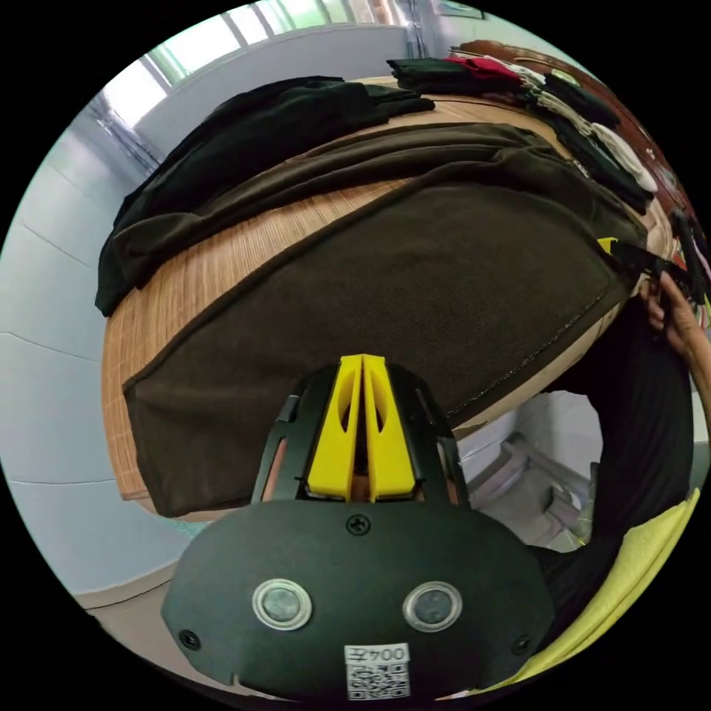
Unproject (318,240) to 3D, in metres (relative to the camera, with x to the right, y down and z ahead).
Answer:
(-0.049, -0.153, 0.235)

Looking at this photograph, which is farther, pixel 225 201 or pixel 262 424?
pixel 225 201

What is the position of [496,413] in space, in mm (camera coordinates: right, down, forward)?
(160, 59, 206)

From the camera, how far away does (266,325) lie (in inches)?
8.62

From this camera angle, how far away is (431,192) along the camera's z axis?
22.1 cm

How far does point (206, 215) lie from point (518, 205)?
53.2 cm

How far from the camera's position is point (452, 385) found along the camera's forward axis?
17.7 centimetres

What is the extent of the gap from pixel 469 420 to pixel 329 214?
314 millimetres

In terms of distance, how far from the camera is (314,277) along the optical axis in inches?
8.77

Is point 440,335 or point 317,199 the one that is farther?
point 317,199

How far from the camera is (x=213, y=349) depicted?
8.91 inches

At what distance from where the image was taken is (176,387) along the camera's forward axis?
221 millimetres

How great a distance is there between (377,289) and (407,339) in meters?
0.06

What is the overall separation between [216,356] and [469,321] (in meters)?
0.29

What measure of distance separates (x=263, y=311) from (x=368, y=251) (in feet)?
0.46

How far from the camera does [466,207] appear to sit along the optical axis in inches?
8.13

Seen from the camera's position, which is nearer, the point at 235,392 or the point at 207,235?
the point at 235,392

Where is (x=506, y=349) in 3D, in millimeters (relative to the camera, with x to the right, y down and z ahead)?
(144, -12, 174)

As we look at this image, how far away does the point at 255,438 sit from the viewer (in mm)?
193

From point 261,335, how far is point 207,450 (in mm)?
152

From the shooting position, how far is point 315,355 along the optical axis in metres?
0.20
